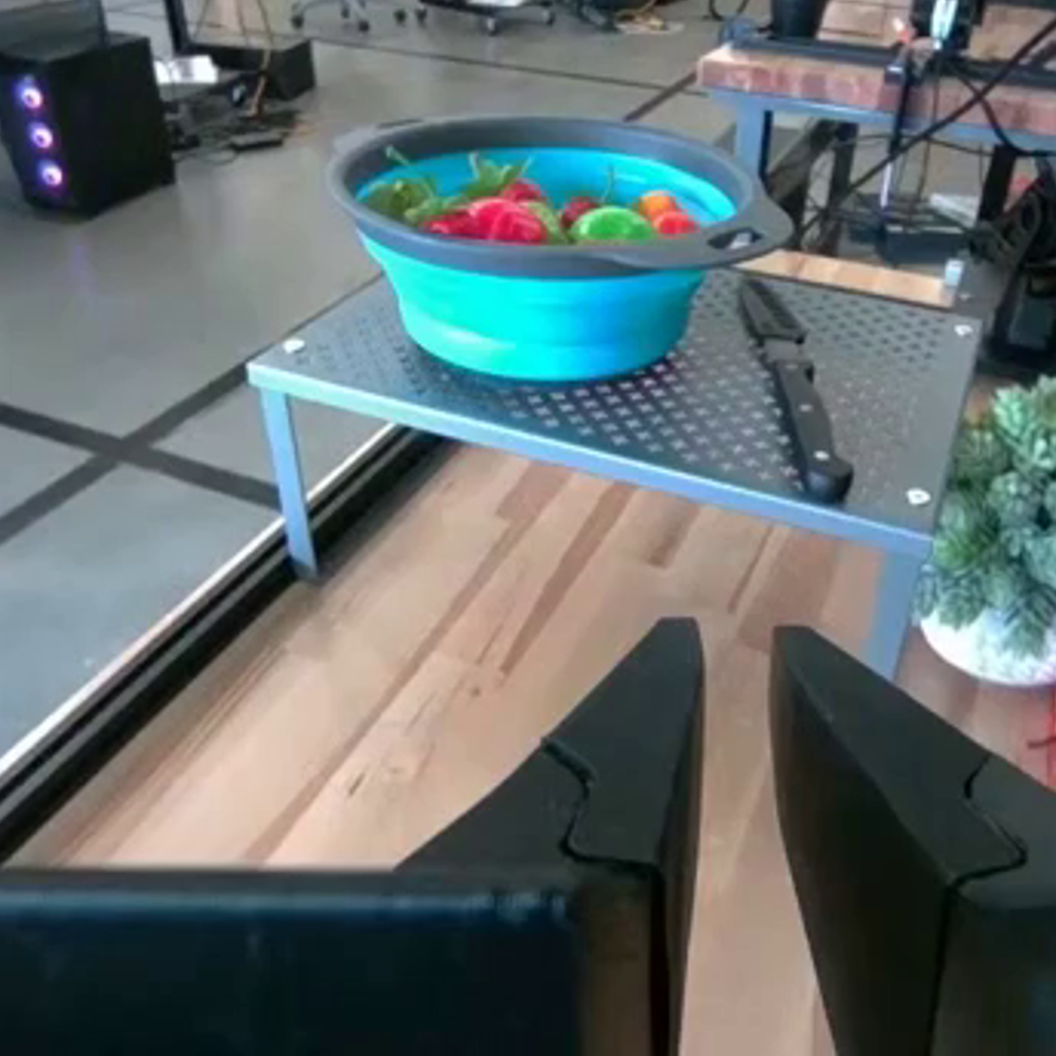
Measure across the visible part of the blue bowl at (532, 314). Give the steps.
True size ≈ 16.9 cm
Edge pixels: (369, 250), (772, 250)
Apparent size = 772 − 369 = 403 px
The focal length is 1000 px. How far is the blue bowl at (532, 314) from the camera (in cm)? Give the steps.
Distance from the camera = focal length × true size / apparent size = 1000 × 16.9 / 403 = 41.9 cm
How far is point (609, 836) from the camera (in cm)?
6.2
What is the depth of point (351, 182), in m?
0.463
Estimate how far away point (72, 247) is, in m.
3.092
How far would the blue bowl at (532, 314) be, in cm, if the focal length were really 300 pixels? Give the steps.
Distance from the camera = focal length × true size / apparent size = 300 × 16.9 / 403 = 12.6 cm
